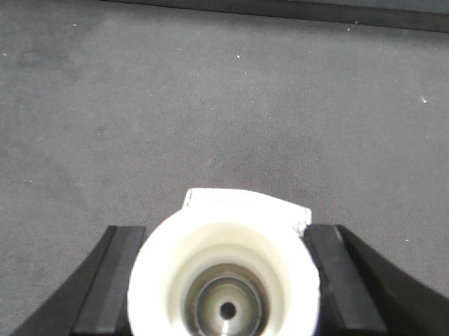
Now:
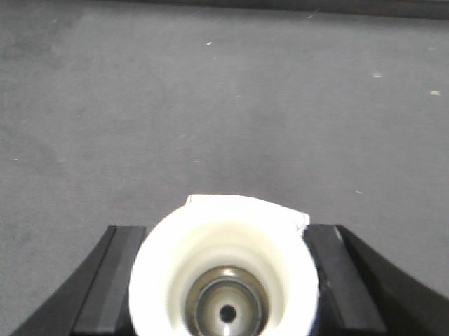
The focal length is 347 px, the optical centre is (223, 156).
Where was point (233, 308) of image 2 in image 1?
moved
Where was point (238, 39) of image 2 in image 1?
[270, 52]
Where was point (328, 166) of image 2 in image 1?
[371, 204]
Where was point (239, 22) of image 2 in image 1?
[271, 33]
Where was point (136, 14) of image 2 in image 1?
[161, 20]
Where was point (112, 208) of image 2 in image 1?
hidden
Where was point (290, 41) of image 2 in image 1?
[327, 56]
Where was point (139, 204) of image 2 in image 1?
hidden
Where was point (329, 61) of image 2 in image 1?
[370, 80]
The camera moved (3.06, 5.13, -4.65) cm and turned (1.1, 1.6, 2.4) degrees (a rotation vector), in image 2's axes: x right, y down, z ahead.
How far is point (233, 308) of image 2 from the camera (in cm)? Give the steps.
Match in image 1: it moved, so can't triangulate
Depth: about 10.0 cm
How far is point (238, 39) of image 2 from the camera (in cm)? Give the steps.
Match in image 1: (270, 52)
Lens distortion: small
Without the rotation = (270, 52) rotated by (-1.1, -1.6, -2.4) degrees = (256, 58)
Parallax in y = 58 - 39 = 19 px
Pixels from centre = 58 - 156 = -98 px
Depth = (focal length * move down - pixels from centre * move ahead) / parallax = (347 * 5.13 - (-98) * (-4.65)) / 19 = (1780.11 - 455.7) / 19 = 1324.41 / 19 = 69.7 cm
